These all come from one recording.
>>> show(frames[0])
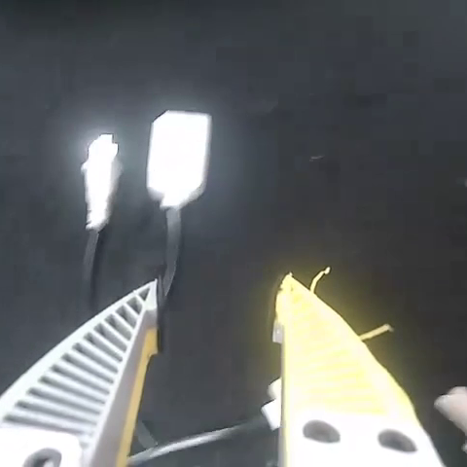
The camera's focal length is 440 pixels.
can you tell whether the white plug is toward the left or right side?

Left

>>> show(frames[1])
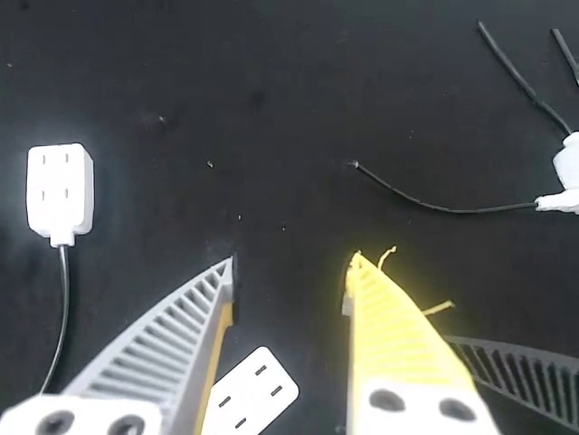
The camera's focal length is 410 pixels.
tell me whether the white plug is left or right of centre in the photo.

Left

